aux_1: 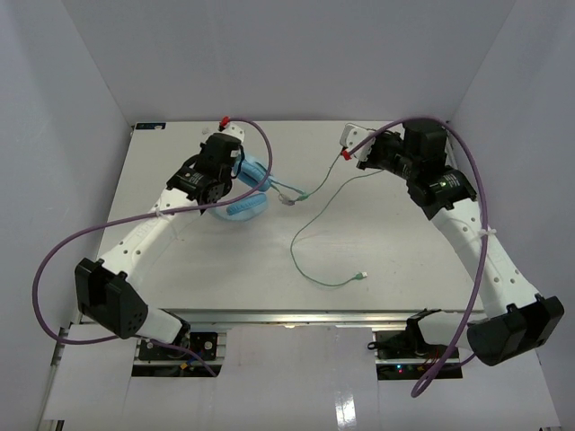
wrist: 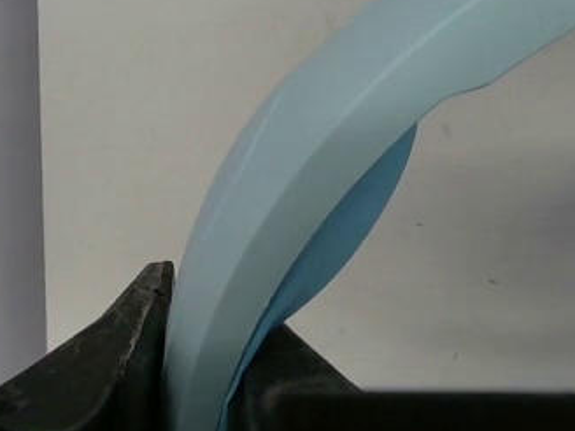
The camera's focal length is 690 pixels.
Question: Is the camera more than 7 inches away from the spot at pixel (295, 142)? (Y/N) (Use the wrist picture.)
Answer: N

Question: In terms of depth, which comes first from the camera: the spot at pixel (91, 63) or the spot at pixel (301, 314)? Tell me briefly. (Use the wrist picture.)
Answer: That would be the spot at pixel (301, 314).

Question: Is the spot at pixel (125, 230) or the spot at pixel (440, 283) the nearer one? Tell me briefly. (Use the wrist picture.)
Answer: Going with the spot at pixel (440, 283).

